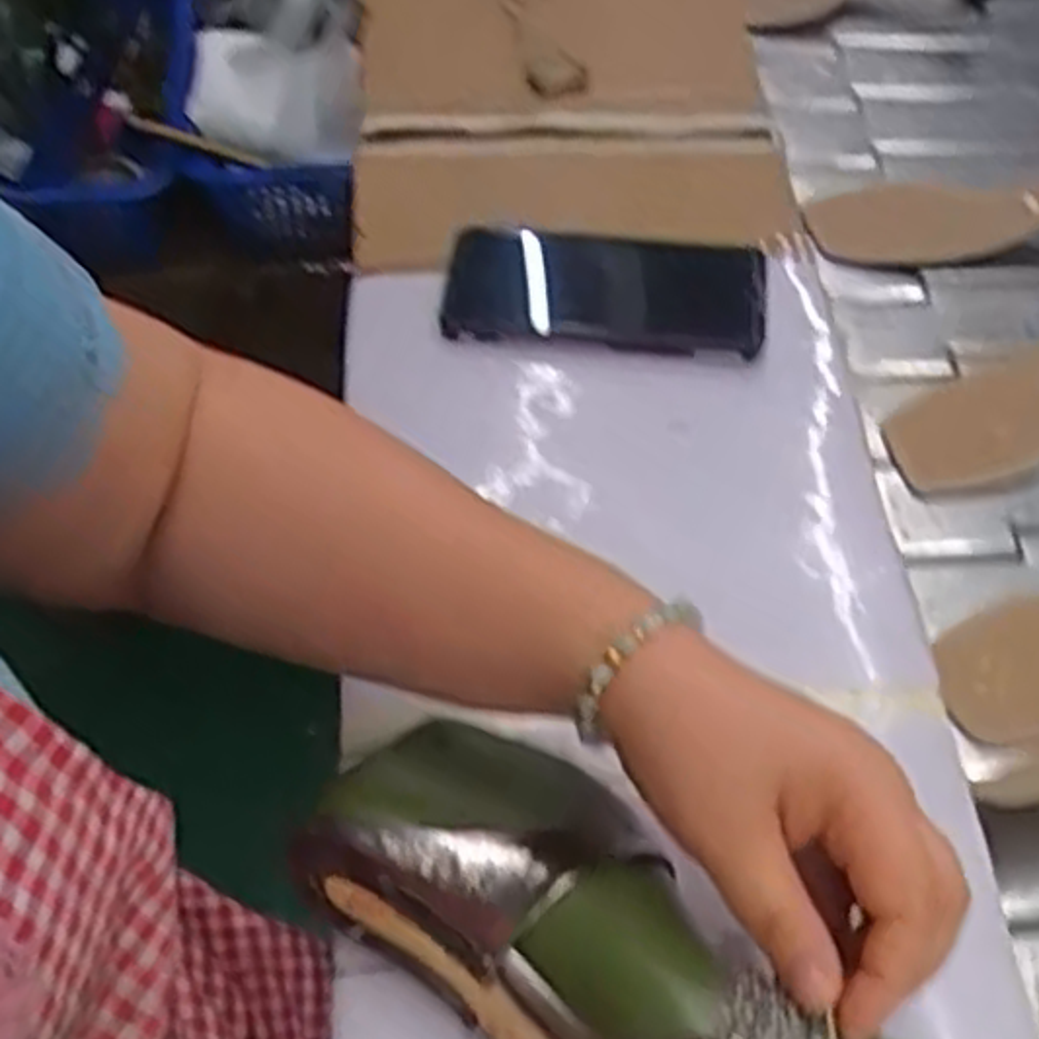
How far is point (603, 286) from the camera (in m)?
0.624
